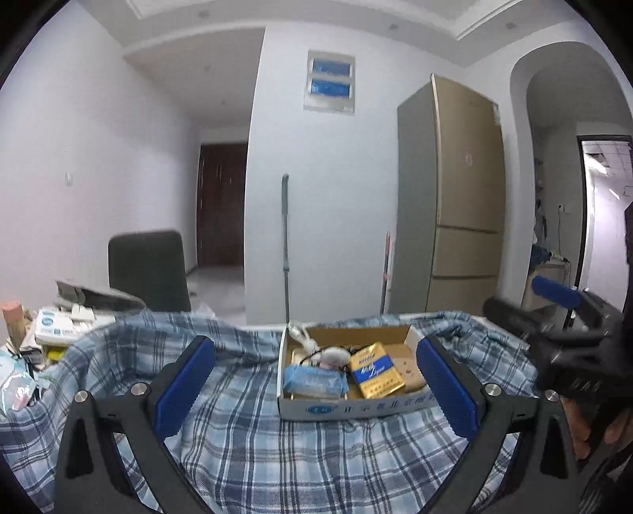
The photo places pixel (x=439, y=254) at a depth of 1.063m.
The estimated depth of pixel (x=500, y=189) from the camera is 1.030m.
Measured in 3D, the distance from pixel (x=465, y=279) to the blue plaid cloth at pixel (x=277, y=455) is 1.240m.
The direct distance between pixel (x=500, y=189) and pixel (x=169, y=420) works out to 1.540m.
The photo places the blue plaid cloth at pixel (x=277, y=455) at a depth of 0.195m.
